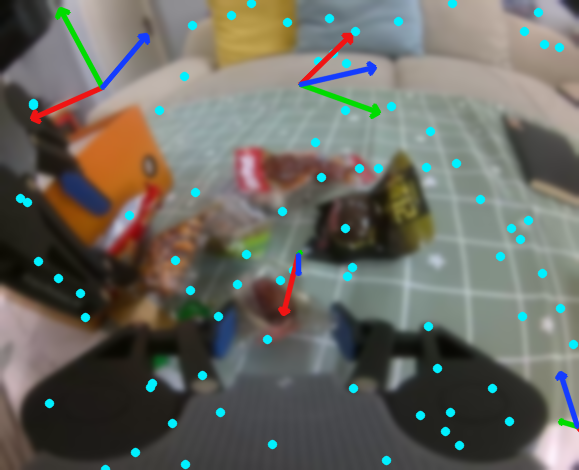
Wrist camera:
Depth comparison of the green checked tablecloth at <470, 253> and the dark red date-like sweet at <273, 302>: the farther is the green checked tablecloth.
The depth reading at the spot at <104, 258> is 4.8 inches.
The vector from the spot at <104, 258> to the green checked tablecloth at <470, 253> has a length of 9.6 inches.
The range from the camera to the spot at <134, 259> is 6.7 inches.
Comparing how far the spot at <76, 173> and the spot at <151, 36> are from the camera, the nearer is the spot at <76, 173>.
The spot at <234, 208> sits 7.7 inches from the camera.
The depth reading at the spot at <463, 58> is 23.0 inches.
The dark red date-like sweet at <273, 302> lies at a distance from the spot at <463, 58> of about 38.3 inches.
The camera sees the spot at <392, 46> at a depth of 23.9 inches.
